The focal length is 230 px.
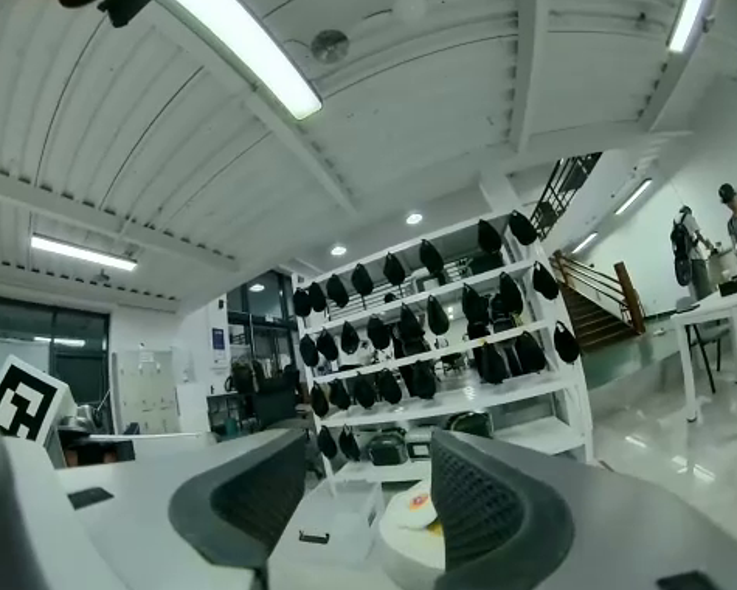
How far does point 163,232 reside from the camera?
2210 mm

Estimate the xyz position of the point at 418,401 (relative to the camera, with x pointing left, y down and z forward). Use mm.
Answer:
(-412, 864, 1787)

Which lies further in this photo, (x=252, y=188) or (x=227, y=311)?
(x=227, y=311)

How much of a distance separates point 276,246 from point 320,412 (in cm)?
228.5

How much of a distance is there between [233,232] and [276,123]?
1.666 m

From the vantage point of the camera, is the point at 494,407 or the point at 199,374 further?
the point at 199,374

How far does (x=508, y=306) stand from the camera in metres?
1.409

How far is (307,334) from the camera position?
1915 mm

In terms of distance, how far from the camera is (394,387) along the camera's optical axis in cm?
153.0

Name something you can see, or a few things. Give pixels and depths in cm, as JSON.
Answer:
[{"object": "flower pillow", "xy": [415, 510], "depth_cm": 86.2}]

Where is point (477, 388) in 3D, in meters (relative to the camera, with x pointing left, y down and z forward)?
(-0.900, 0.757, 1.748)

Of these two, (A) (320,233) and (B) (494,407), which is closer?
(B) (494,407)

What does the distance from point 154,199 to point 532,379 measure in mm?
3703

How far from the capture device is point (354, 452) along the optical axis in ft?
5.003

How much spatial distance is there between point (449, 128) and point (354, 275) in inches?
65.82

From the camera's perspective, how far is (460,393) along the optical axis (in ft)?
5.702

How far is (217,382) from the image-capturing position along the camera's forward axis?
3.967 meters

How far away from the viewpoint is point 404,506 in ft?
3.019
